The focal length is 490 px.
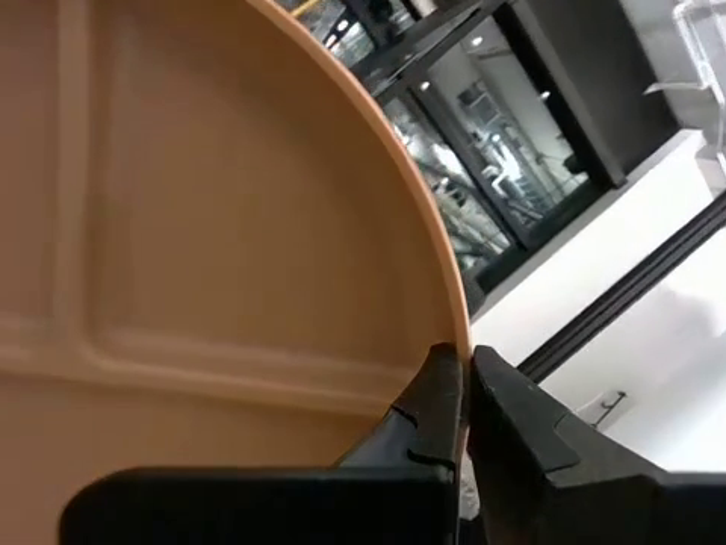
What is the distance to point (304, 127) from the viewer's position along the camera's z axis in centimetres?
10.9

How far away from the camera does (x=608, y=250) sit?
306.6cm

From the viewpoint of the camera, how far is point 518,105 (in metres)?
3.158

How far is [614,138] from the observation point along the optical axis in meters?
3.187

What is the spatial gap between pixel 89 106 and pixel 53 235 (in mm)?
31

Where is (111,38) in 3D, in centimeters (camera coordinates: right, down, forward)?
(-5.3, -5.0, 11.0)

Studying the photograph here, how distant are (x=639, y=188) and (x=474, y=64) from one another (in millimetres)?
1354

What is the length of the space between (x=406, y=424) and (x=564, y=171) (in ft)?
11.730

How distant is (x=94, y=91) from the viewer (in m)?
0.112

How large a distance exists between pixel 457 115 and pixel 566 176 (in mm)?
879

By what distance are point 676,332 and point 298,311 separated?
11.694ft

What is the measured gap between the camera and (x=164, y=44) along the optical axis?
0.109 m

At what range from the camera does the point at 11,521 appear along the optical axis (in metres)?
0.132

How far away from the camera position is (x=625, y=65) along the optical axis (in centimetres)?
306.9

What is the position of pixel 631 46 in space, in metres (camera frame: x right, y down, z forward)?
(1.759, -1.484, 3.041)

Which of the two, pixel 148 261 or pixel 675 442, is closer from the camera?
pixel 148 261

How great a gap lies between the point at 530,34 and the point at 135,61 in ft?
11.032

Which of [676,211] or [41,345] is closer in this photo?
[41,345]

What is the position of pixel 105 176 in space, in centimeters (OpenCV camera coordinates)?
(-5.8, -2.2, 11.7)

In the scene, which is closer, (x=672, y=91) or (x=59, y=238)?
(x=59, y=238)

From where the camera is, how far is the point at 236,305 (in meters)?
0.122
